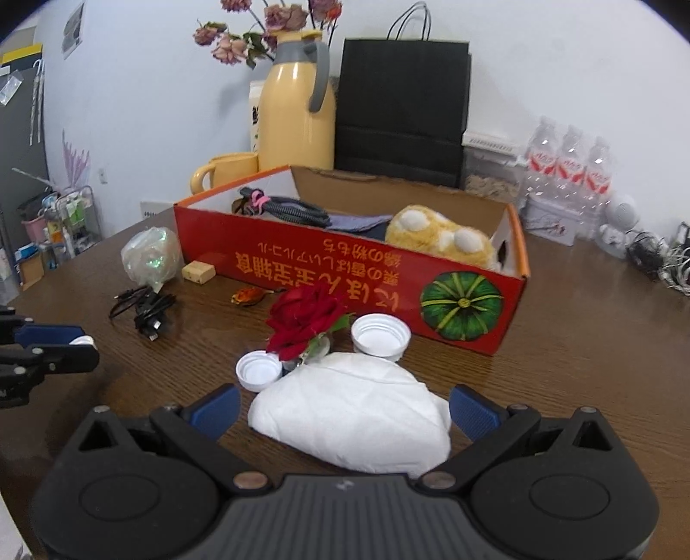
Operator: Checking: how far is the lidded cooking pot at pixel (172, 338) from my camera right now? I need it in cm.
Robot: Not in this picture.
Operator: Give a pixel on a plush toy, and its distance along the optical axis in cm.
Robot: (440, 244), 25.1 cm
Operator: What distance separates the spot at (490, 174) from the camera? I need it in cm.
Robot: 48.7 cm.
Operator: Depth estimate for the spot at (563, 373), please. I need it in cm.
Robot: 21.5 cm.
